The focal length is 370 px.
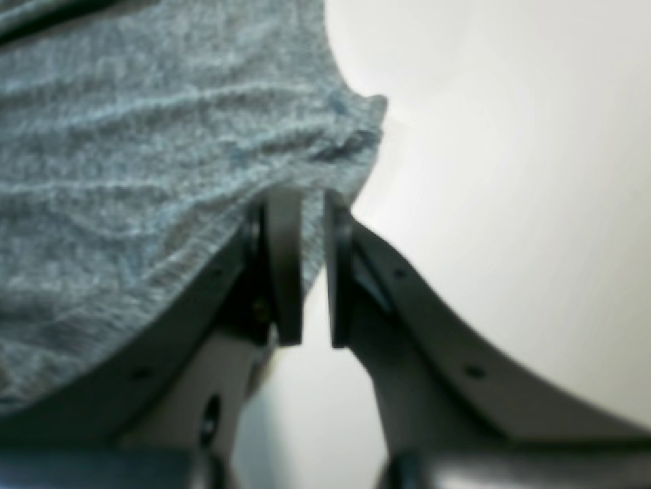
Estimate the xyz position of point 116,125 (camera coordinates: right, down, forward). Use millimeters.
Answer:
(-111, -63, 194)

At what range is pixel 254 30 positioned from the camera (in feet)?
0.743

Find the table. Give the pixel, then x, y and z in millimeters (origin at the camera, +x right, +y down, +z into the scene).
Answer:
(555, 203), at (140, -25, 231)

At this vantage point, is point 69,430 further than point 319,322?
No

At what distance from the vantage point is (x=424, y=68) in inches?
9.62

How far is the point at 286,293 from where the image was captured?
0.097 m

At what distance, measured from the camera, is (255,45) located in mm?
224

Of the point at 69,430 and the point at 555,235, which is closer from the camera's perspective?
the point at 69,430

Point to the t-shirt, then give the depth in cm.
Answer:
[45, 170], 18.5 cm

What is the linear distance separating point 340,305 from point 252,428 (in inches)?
4.03

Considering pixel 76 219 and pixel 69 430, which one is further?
pixel 76 219

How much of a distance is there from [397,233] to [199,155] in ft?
0.386

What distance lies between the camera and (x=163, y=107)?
0.658ft

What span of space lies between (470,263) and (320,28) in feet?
0.568

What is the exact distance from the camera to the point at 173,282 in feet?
0.587

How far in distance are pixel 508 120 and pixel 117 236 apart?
244mm

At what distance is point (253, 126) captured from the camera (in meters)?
0.211

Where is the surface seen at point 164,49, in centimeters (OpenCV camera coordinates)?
(-9.3, -11.2, 21.0)

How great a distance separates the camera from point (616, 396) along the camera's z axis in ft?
0.663
